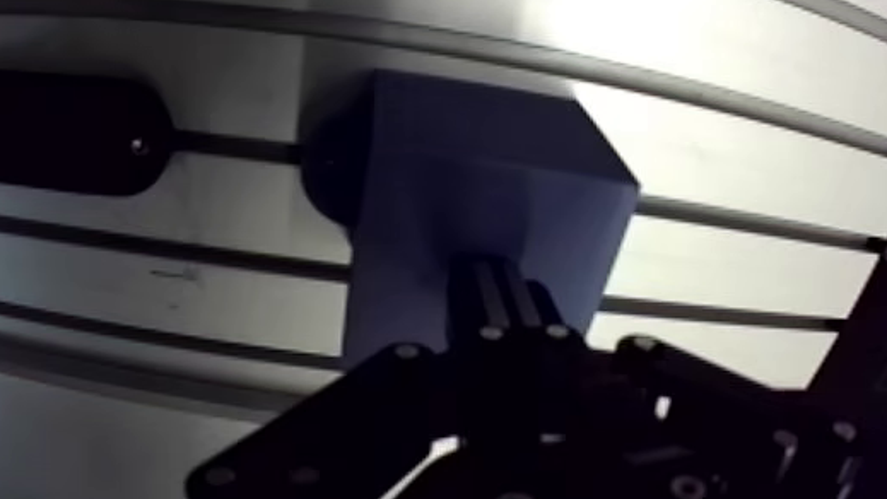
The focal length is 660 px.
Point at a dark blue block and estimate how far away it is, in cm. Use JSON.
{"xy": [499, 180], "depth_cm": 17.1}
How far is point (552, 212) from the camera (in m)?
0.175
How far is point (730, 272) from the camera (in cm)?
26.6
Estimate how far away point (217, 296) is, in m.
0.276
